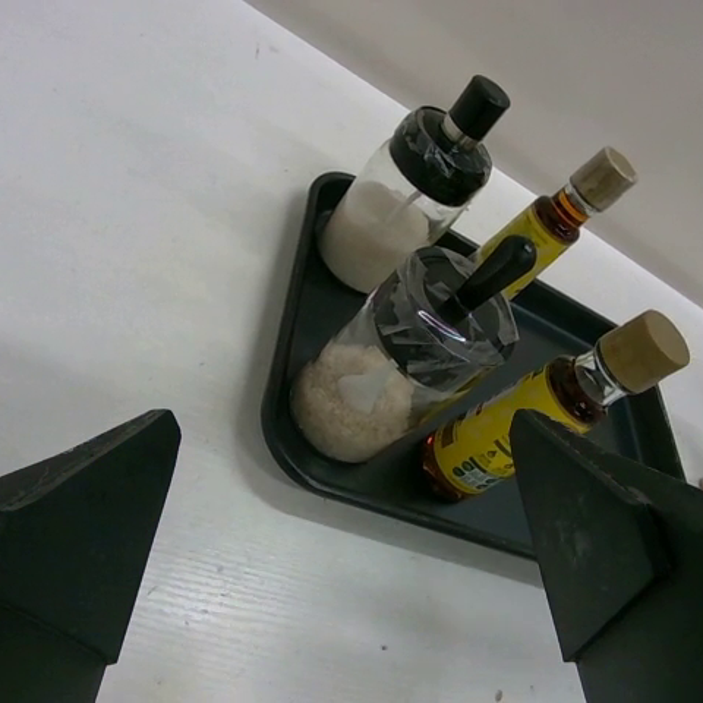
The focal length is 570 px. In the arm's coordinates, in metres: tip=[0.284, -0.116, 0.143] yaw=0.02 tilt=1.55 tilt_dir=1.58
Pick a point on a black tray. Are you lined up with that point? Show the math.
Black tray: pixel (388, 486)
Where the gripper would land if lowered straight down: (177, 562)
Gap right in the picture ≈ 0.104 m
Gap up in the picture ≈ 0.058 m
Picture right, in the arm's axes = (cos(yaw), sin(yaw)) = (cos(0.02), sin(0.02)) = (1.000, 0.020)
Picture up, in the arm's axes = (-sin(yaw), cos(yaw)) = (-0.020, 1.000)
Move = gap right × picture right + gap up × picture up = 0.104 × (1.000, 0.020) + 0.058 × (-0.020, 1.000) = (0.103, 0.060) m
New position = tip + move = (0.284, -0.116) + (0.103, 0.060) = (0.387, -0.056) m
Length of the move = √(0.103² + 0.060²) = 0.119 m
Lined up (within 0.02 m)? 0.119 ≥ 0.02, so no
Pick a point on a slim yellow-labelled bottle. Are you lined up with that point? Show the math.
Slim yellow-labelled bottle: pixel (602, 179)
Where the gripper would land if lowered straight down: (177, 562)
Gap right in the picture ≈ 0.153 m
Gap up in the picture ≈ 0.199 m
Picture right, in the arm's axes = (cos(yaw), sin(yaw)) = (cos(0.02), sin(0.02)) = (1.000, 0.020)
Picture up, in the arm's axes = (-sin(yaw), cos(yaw)) = (-0.020, 1.000)
Move = gap right × picture right + gap up × picture up = 0.153 × (1.000, 0.020) + 0.199 × (-0.020, 1.000) = (0.149, 0.202) m
New position = tip + move = (0.284, -0.116) + (0.149, 0.202) = (0.433, 0.086) m
Length of the move = √(0.149² + 0.202²) = 0.251 m
Lined up (within 0.02 m)? 0.251 ≥ 0.02, so no
